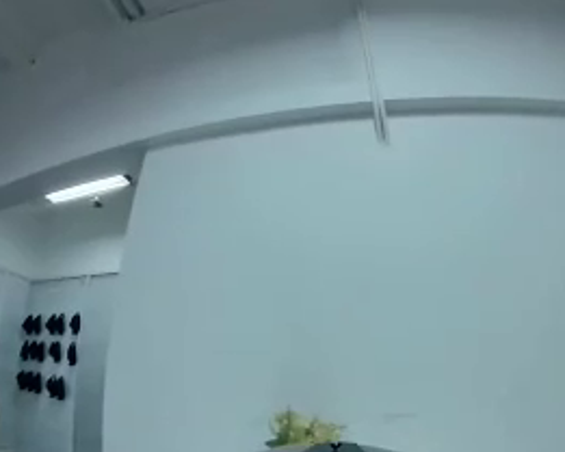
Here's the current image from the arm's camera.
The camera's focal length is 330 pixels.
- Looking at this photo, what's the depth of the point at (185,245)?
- About 119.6cm.
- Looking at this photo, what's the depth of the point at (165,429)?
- About 90.1cm.
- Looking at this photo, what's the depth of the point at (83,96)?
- About 188.4cm.
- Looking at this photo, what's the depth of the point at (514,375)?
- About 69.6cm.
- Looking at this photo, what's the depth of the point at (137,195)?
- About 139.3cm.
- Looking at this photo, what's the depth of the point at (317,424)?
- About 71.0cm.
